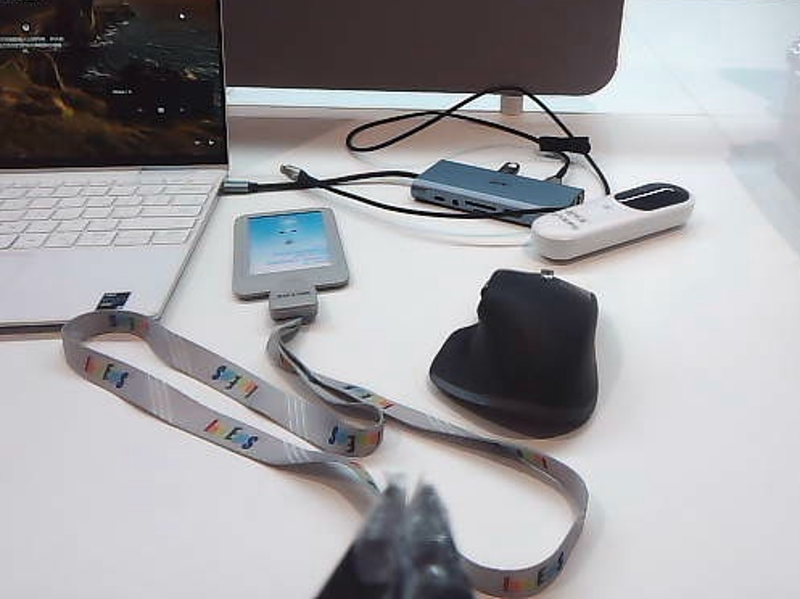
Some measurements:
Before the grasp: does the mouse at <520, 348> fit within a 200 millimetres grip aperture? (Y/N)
Y
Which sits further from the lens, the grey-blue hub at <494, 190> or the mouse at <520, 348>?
the grey-blue hub
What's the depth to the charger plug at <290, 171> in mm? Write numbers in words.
five hundred eighty-one millimetres
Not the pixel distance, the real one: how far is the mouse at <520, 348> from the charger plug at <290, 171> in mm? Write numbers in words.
three hundred seven millimetres
